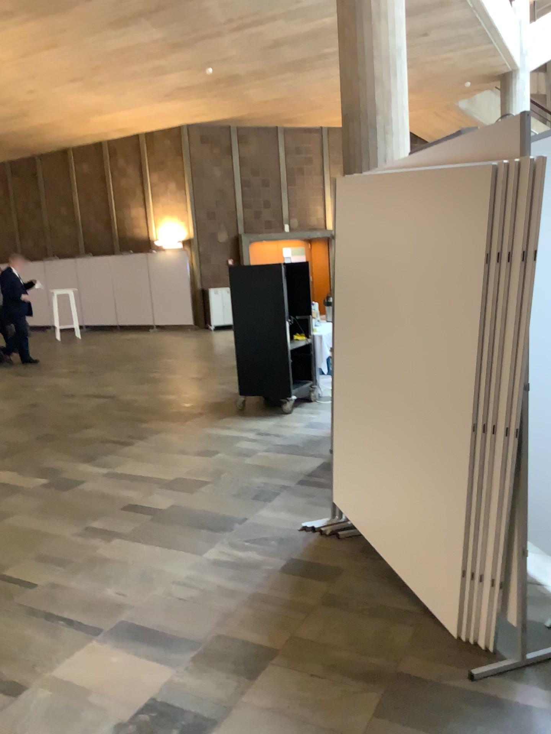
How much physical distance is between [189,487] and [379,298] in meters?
2.17

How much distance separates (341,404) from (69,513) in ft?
6.46

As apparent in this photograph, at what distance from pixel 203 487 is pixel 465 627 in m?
2.23

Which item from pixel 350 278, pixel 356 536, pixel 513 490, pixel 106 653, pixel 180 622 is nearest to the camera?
pixel 513 490

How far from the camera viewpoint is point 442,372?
2.32 m

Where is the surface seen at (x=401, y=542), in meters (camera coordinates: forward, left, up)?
(2.75, -0.57, -0.80)

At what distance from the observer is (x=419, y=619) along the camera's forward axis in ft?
8.33

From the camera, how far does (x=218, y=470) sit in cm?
454

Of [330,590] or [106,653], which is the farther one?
[330,590]

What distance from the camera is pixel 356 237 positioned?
9.37 feet

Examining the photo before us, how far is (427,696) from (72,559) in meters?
2.02

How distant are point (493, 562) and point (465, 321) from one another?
90cm

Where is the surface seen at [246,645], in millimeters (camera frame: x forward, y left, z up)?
(2455, 120, -1132)

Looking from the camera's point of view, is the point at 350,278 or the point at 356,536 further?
the point at 356,536

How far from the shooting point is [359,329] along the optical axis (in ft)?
9.75

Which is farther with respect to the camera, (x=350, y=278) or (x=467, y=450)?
(x=350, y=278)

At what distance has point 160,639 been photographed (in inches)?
99.5

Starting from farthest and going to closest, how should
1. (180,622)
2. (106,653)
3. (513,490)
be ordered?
(180,622), (106,653), (513,490)

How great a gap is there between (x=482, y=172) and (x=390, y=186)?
0.59 m

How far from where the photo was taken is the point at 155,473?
4547mm

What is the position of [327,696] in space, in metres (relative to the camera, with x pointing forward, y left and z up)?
(2.13, -0.18, -1.16)

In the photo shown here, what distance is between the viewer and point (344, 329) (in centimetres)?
309

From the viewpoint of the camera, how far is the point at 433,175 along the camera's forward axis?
2232 mm
